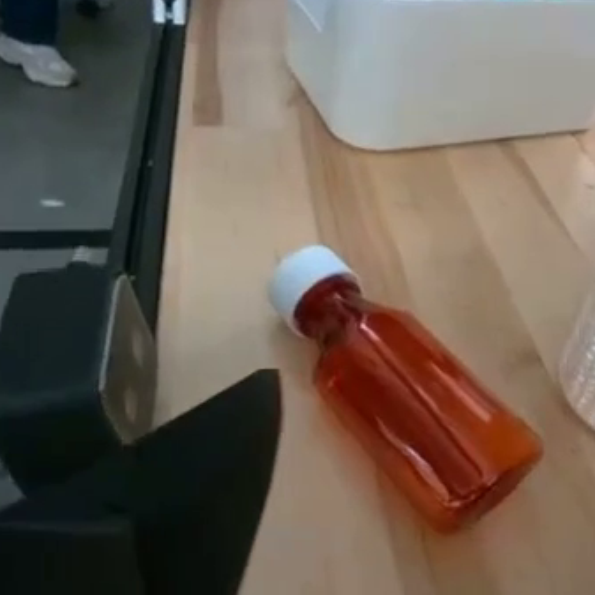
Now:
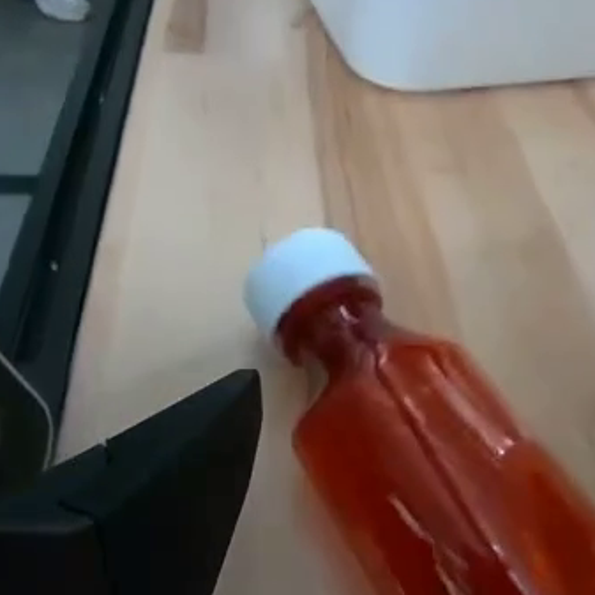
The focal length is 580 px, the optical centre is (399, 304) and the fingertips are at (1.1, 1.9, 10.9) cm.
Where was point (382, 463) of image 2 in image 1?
[368, 384]
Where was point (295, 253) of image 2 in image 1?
[301, 263]
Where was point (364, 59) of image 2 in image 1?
[344, 127]
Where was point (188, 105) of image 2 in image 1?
[213, 165]
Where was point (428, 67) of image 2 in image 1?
[392, 132]
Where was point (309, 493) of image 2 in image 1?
[323, 411]
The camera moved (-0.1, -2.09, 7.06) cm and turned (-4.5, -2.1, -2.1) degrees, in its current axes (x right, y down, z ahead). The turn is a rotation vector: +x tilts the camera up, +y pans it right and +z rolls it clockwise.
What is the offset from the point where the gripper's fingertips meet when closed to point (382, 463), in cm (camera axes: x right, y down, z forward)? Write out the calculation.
In image 1: (368, 384)
Lens distortion: small
Without the rotation = (368, 384) rotated by (4.5, 2.1, 2.1) degrees = (387, 337)
Parallax in y = 337 - 463 = -126 px
Pixels from centre = 337 - 304 = 33 px
Depth = (focal length * move down - pixels from centre * move ahead) / parallax = (580 * (-2.09) - 33 * 7.06) / (-126) = (-1212.2 - 232.98) / (-126) = -1445.18 / (-126) = 11.5 cm
Right of the camera = (x - centre x) * depth / focal length = (382 - 399) * 11.5 / 580 = -0.3 cm
Down from the camera = (y - centre y) * depth / focal length = (463 - 304) * 11.5 / 580 = 3.2 cm
Offset = (right, down, depth) - fingertips = (-0.3, 3.2, 11.5) - (1.1, 1.9, 10.9) = (-1.4, 1.3, 0.6) cm
If I closed now, would that point be between the fingertips? maybe
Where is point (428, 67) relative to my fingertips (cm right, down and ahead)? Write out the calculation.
In image 1: (392, 132)
Lens distortion: small, but there's too little parallax to triangulate reliably
Depth by eye ~ 22.0 cm
Right of the camera = (x - centre x) * depth / focal length = (428 - 399) * 22.0 / 580 = 1.1 cm
Down from the camera = (y - centre y) * depth / focal length = (67 - 304) * 22.0 / 580 = -9.0 cm
Offset = (right, down, depth) - fingertips = (1.1, -9.0, 22.0) - (1.1, 1.9, 10.9) = (0.0, -10.9, 11.1) cm
If I closed now, would that point be between the fingertips? no
